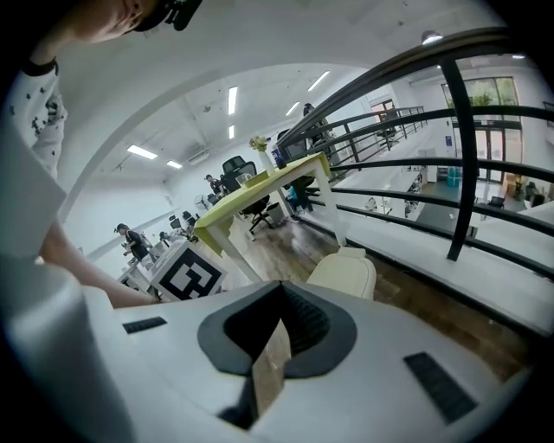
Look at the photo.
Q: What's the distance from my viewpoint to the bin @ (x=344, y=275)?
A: Estimated at 39.7 centimetres.
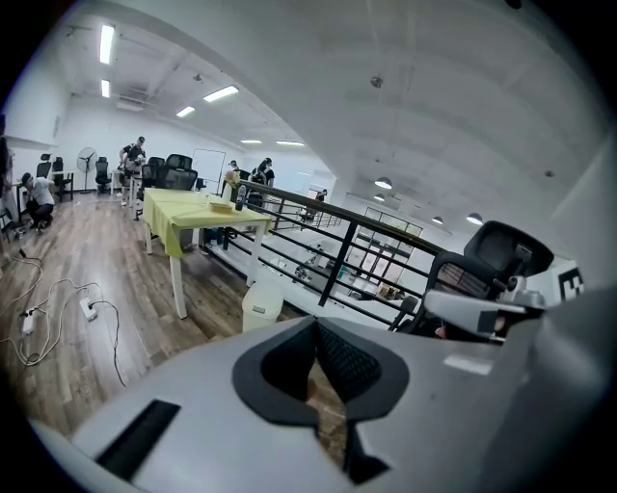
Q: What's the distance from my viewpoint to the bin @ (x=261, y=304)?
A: Estimated at 75.6 centimetres.
